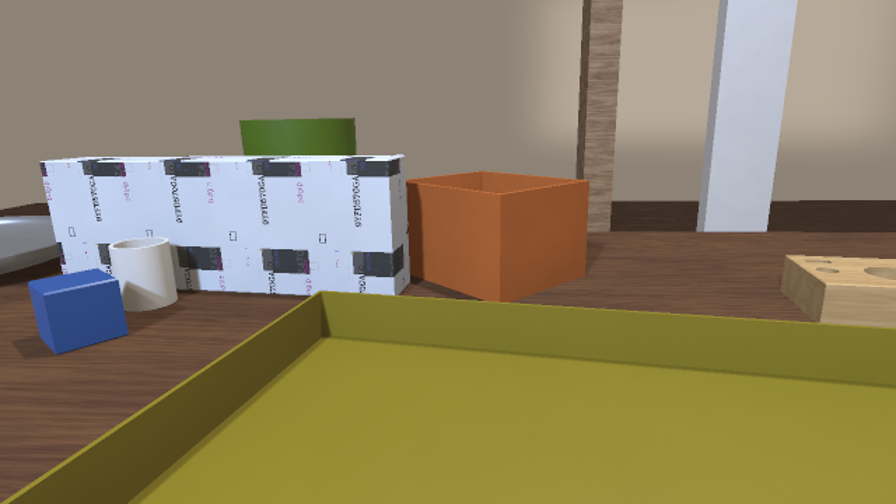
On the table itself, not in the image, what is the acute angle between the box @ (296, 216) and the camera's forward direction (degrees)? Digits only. 79
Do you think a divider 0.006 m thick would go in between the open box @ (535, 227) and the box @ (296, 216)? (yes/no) Yes.
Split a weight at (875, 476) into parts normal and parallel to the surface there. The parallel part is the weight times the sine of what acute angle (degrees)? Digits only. 0
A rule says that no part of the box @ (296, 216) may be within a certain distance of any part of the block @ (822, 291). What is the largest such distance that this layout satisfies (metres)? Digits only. 0.221
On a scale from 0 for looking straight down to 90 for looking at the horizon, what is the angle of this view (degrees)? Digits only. 76
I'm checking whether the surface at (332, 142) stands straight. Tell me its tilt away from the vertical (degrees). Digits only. 1
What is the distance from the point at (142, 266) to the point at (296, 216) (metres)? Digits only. 0.089
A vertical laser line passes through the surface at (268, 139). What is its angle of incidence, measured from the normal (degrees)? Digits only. 89
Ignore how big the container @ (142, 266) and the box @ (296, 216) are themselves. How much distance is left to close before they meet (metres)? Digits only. 0.009
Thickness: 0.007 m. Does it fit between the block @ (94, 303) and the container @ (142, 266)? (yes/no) Yes.
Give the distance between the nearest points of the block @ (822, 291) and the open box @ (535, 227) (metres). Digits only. 0.113
